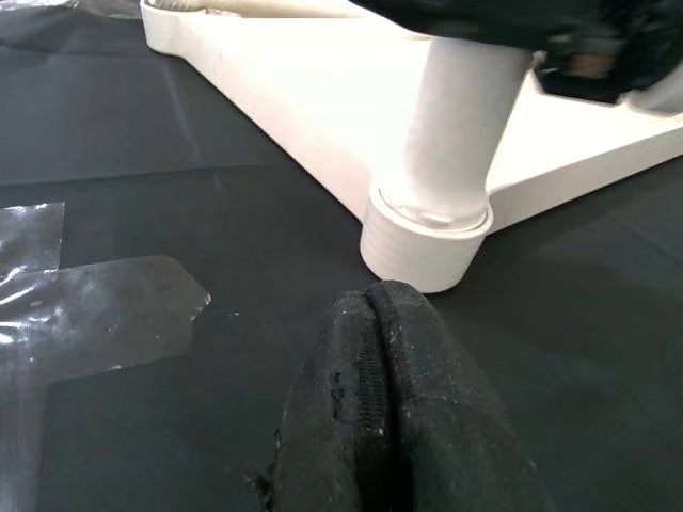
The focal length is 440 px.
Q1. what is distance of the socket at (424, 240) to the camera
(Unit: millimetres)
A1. 178

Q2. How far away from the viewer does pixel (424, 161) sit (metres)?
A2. 0.17

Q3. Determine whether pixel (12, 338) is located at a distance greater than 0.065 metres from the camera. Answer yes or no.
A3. Yes

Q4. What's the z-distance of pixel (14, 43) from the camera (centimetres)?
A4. 34

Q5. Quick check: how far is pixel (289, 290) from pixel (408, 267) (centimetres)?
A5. 5

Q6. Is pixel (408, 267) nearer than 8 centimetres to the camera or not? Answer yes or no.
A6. No

